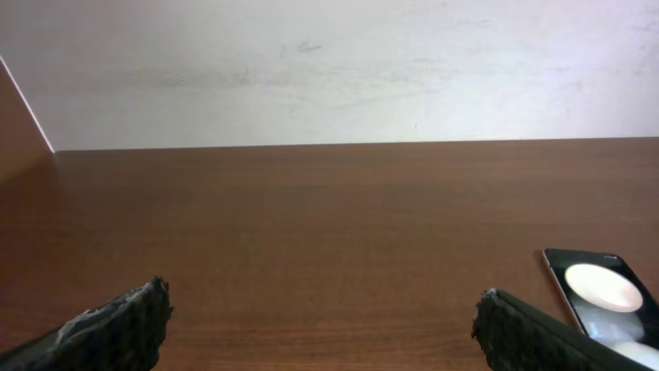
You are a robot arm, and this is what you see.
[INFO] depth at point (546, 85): 22.2 inches
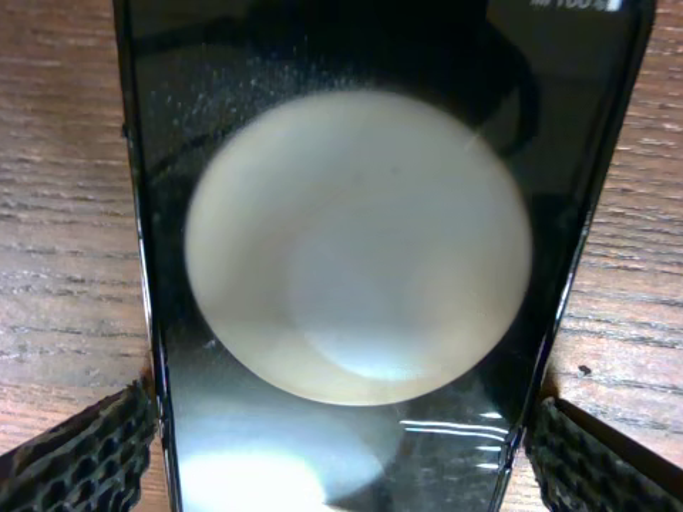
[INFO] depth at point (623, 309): 3.3 inches
